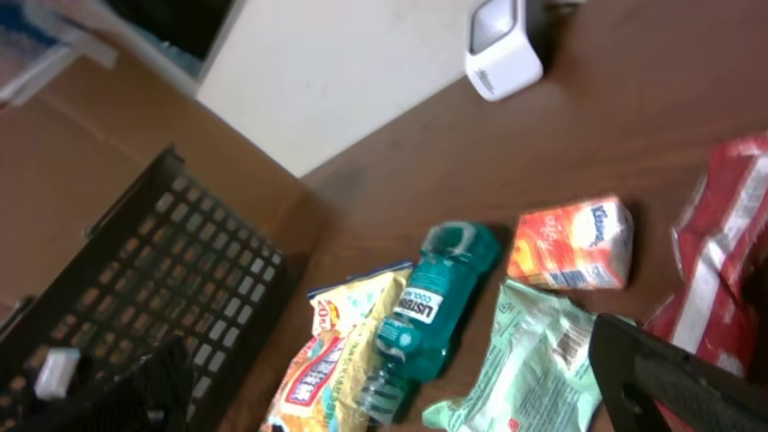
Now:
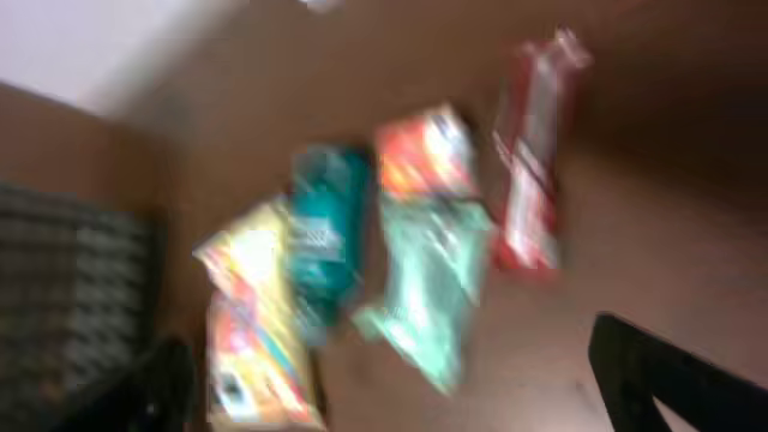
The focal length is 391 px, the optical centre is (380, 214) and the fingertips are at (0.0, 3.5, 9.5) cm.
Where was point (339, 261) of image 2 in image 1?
[435, 341]
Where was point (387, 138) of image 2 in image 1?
[530, 220]
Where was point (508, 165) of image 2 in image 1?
[685, 272]
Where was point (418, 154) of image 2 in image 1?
[559, 236]
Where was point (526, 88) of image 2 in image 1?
[736, 185]
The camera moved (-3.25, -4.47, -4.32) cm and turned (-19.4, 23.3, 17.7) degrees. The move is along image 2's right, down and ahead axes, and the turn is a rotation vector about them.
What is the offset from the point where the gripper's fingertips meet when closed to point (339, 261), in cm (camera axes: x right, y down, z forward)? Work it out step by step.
Match in image 1: (435, 341)
Lens distortion: small
With the camera's turn undone = (435, 341) rotated by (19.4, -23.3, -17.7) degrees = (290, 208)
Disparity in y = 208 - 261 = -53 px
Pixels from centre = 208 - 214 = -6 px
Depth = (focal length * move down - pixels from centre * move ahead) / disparity = (391 * (-4.47) - (-6) * (-4.32)) / (-53) = (-1747.77 - 25.92) / (-53) = -1773.69 / (-53) = 33.5 cm
Right of the camera = (x - centre x) * depth / focal length = (339 - 380) * 33.5 / 391 = -3.5 cm
Down from the camera = (y - centre y) * depth / focal length = (261 - 214) * 33.5 / 391 = 4.0 cm
From the fingertips = (right, down, depth) - fingertips = (-3.5, 4.0, 33.5) - (0.0, 3.5, 9.5) = (-3.5, 0.5, 24.0) cm
If I closed now, would that point be between the fingertips? no
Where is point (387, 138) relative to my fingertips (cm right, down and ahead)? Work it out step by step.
Match in image 1: (530, 220)
Lens distortion: small
With the camera's turn undone = (530, 220) rotated by (19.4, -23.3, -17.7) degrees = (343, 65)
Disparity in y = 65 - 138 = -73 px
Pixels from centre = 65 - 214 = -149 px
Depth = (focal length * move down - pixels from centre * move ahead) / disparity = (391 * (-4.47) - (-149) * (-4.32)) / (-73) = (-1747.77 - 643.68) / (-73) = -2391.45 / (-73) = 32.8 cm
Right of the camera = (x - centre x) * depth / focal length = (387 - 380) * 32.8 / 391 = 0.6 cm
Down from the camera = (y - centre y) * depth / focal length = (138 - 214) * 32.8 / 391 = -6.4 cm
From the fingertips = (right, down, depth) - fingertips = (0.6, -6.4, 32.8) - (0.0, 3.5, 9.5) = (0.6, -9.9, 23.3) cm
If I closed now, would that point be between the fingertips? no
